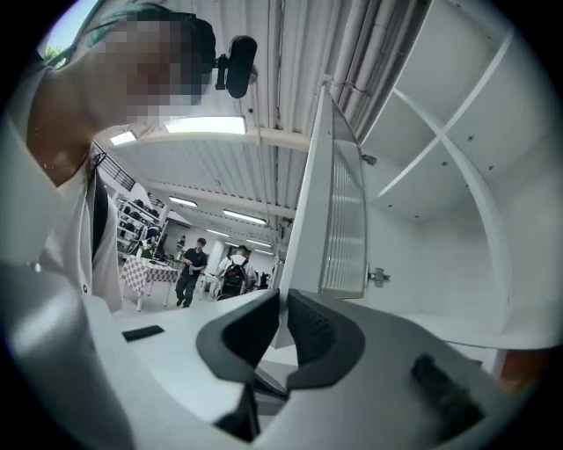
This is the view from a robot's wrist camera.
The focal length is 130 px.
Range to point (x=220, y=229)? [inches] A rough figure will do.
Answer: Approximately 173 inches.
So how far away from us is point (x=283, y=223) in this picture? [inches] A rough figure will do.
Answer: Approximately 154 inches.
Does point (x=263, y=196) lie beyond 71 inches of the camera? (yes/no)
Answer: Yes.
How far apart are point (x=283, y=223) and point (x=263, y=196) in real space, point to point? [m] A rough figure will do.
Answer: Approximately 1.12 meters.
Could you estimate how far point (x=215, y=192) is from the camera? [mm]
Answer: Approximately 3463 millimeters.
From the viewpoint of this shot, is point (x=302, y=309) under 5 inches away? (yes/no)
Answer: Yes.
